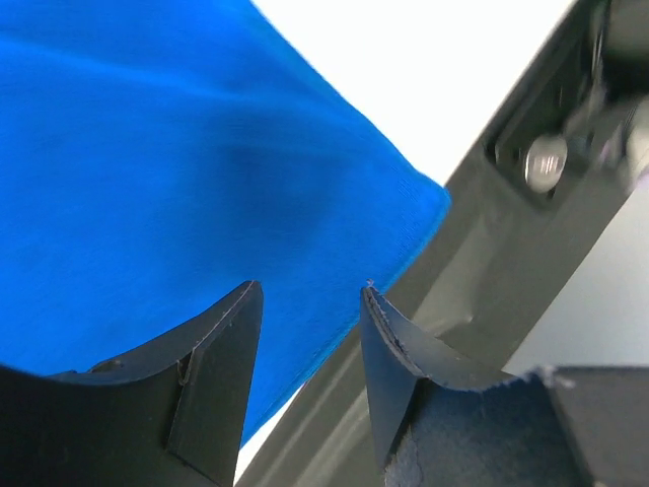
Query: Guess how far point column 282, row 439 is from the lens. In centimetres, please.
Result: ~24.5 cm
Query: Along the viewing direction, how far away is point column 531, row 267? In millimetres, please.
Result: ~266 mm
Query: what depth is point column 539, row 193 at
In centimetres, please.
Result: ~24.6 cm
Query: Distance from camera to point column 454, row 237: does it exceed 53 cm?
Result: Nope
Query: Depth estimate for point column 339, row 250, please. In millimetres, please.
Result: ~214 mm
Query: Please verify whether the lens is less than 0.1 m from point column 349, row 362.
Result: Nope
